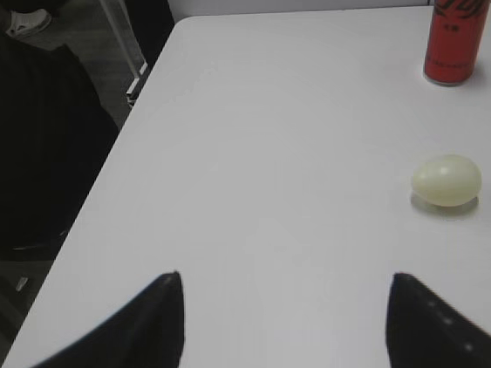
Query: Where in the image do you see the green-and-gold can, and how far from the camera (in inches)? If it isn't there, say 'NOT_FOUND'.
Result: NOT_FOUND
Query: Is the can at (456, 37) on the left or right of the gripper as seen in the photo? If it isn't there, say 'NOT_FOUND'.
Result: From what I can see, right.
